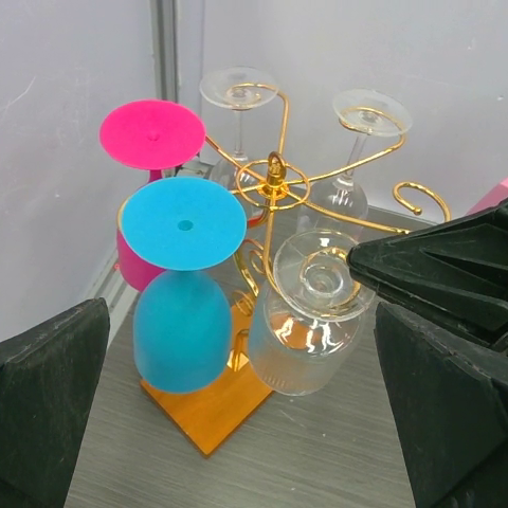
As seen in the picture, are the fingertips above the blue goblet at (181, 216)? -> no
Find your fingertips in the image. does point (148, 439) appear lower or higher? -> lower
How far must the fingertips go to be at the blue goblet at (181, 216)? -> 140 millimetres
